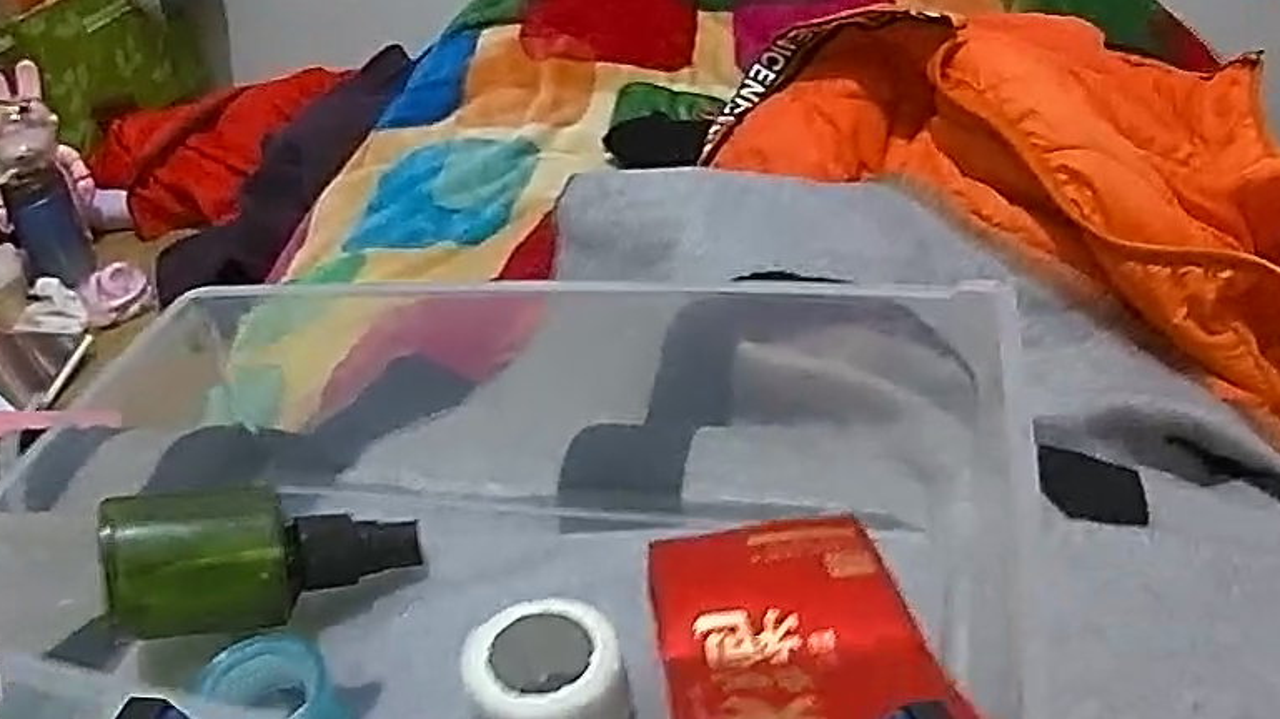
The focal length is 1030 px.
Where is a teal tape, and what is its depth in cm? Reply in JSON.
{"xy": [267, 676], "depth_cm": 26.6}
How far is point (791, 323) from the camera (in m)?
0.269
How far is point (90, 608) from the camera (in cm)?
28.7
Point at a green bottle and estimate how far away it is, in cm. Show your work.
Pixel: (217, 556)
Opposite edges: (101, 576), (422, 550)
Span in pixels = √((422 − 101)² + (576 − 550)²) = 322 px
True span ≈ 9.4 cm
Depth = focal length × true span ÷ span in pixels = 1030 × 9.4 ÷ 322 = 30.1 cm
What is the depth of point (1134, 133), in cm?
46.1
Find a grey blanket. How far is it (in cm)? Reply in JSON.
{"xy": [1265, 681], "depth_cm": 21.2}
